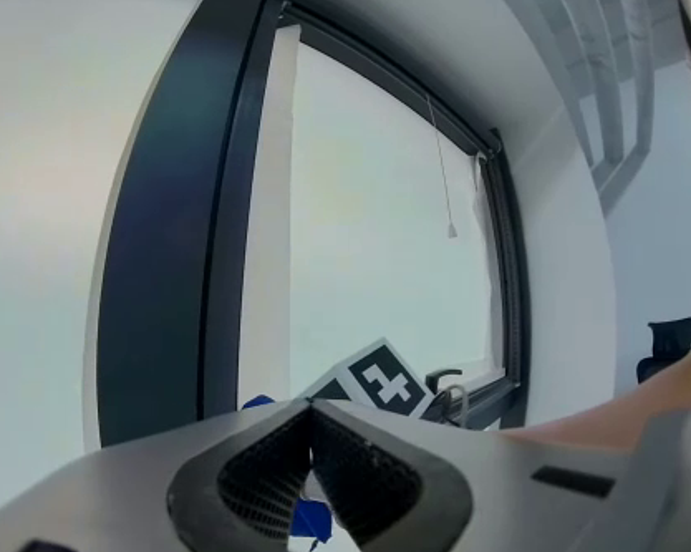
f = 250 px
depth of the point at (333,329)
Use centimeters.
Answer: 37.8 cm.
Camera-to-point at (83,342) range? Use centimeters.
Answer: 16.8 cm.
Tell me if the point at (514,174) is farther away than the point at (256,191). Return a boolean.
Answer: True
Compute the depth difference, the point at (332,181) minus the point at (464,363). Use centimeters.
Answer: -18.4 cm.
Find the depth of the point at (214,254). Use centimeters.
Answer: 20.6 cm.
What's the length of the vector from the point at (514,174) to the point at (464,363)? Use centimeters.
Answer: 67.3 cm.
